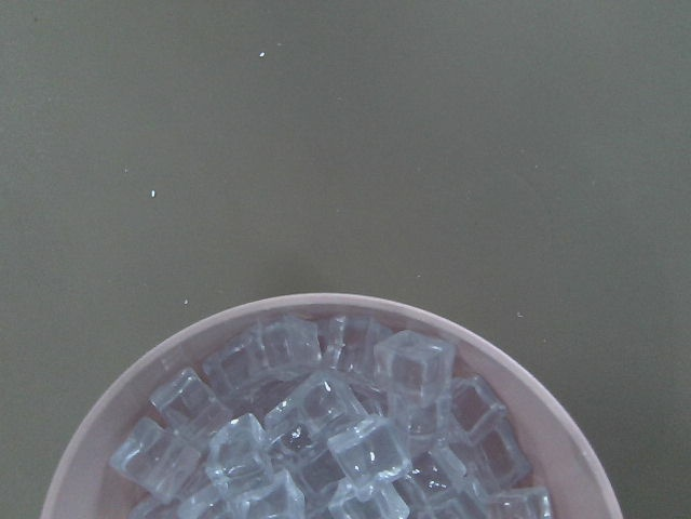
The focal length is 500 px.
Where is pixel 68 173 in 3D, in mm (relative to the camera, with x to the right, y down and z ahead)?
(-151, -49, 274)

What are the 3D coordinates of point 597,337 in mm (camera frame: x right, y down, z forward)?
(128, 38, 255)

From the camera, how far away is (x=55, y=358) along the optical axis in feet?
0.891

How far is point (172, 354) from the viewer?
177 mm

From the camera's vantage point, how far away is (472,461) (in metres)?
0.208

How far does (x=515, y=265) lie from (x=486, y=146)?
0.208ft

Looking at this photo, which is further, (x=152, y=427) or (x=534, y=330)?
(x=534, y=330)

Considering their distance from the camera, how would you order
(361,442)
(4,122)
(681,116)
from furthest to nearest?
1. (4,122)
2. (681,116)
3. (361,442)

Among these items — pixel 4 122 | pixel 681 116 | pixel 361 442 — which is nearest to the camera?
pixel 361 442

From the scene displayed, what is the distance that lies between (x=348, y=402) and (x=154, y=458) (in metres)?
0.079

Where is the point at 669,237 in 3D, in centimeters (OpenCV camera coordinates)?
(16.5, -1.3, 25.5)

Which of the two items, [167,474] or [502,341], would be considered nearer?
[167,474]

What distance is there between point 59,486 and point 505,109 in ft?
0.837

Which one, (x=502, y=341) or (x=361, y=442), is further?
(x=502, y=341)

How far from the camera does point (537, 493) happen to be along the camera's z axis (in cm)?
20.4

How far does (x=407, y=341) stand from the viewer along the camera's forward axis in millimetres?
192

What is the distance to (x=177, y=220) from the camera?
270 millimetres

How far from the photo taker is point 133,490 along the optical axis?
0.212 meters

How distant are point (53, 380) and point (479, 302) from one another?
23.2cm

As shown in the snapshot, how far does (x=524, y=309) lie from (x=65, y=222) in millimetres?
249

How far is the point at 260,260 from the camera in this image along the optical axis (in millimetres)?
266

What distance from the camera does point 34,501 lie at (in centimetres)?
27.0

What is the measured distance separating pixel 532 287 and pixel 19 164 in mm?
284
